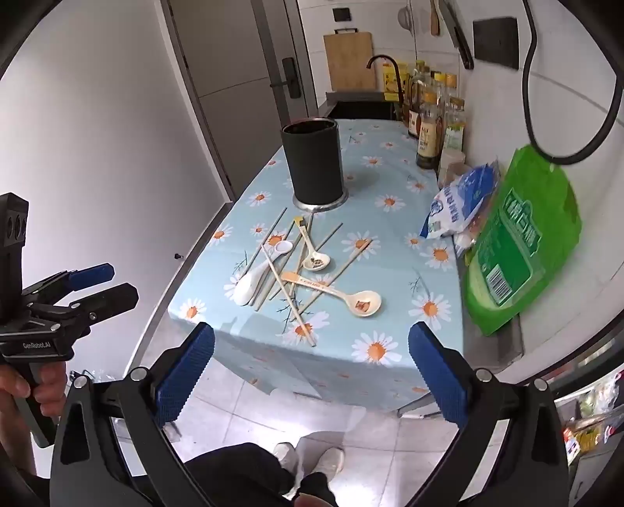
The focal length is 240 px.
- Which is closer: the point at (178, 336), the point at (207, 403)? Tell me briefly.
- The point at (207, 403) is nearer.
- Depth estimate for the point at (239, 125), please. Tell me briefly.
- Somewhere near 1.480 meters.
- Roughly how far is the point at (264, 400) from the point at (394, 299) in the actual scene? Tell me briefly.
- Around 1.018 meters, point to point.
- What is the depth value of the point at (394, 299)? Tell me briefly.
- It's 0.319 meters away.
